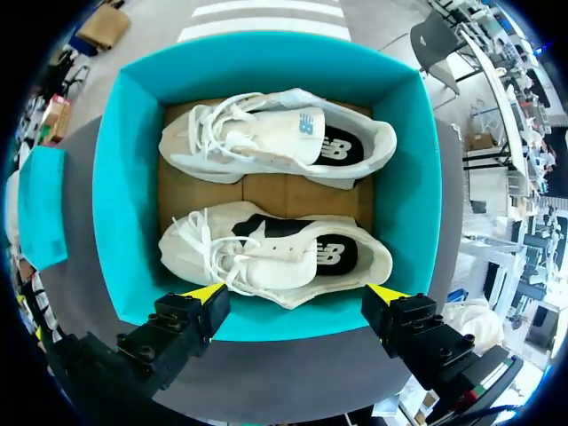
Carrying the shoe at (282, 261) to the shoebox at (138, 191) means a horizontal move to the left in the frame.
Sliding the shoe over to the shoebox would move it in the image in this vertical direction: up.
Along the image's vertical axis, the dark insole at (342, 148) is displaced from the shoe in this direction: up.
